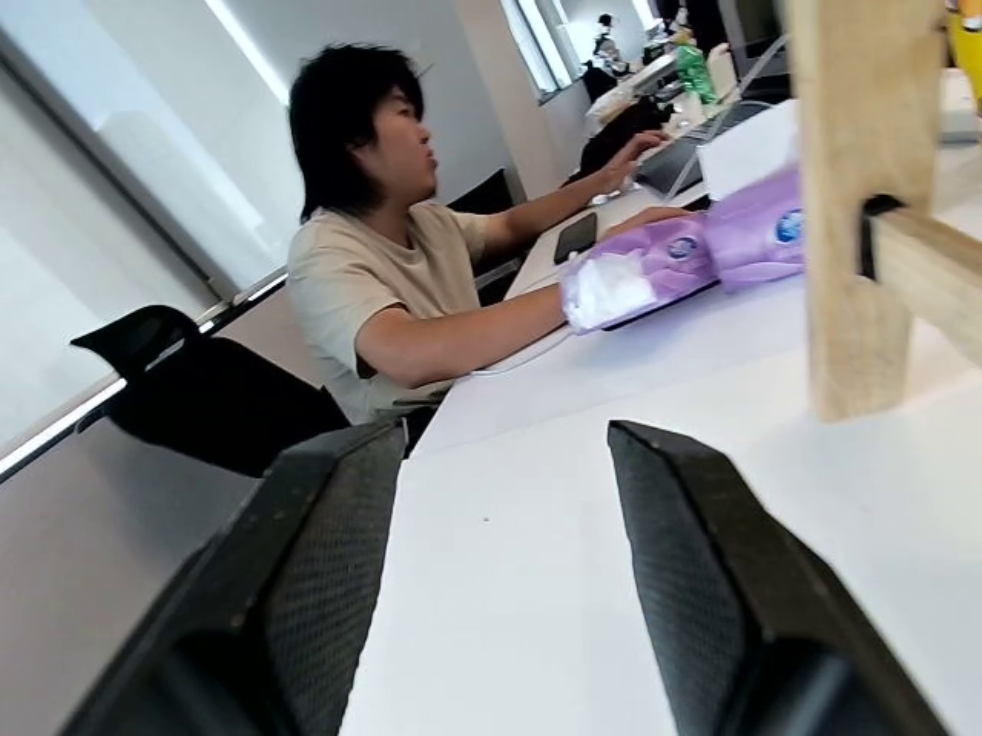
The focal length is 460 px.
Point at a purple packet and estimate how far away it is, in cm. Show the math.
Pixel: (755, 226)
Opposite edges: (747, 187), (773, 280)
Apparent span = √((773 - 747)² + (280 - 187)²) = 97 px
Actual span ≈ 7.7 cm
Distance = focal length · actual span / apparent span = 460 · 7.7 / 97 = 36.5 cm
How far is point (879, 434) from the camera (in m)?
0.225
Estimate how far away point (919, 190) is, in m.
0.165
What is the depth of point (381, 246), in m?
0.802
